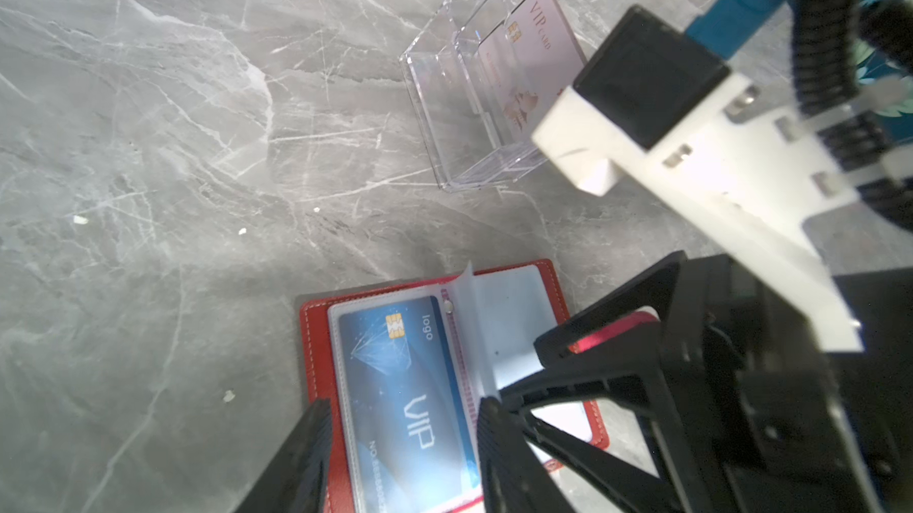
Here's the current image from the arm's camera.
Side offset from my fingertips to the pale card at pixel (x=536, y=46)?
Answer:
Right 83 millimeters
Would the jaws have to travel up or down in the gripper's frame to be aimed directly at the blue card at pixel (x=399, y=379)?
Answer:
Down
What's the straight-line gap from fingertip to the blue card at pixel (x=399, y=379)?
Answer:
87 millimeters
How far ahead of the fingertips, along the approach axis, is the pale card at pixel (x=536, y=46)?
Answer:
177 millimeters
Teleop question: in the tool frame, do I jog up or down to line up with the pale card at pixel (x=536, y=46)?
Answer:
Up
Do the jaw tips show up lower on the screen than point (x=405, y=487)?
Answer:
No
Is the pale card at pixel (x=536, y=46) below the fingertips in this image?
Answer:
No
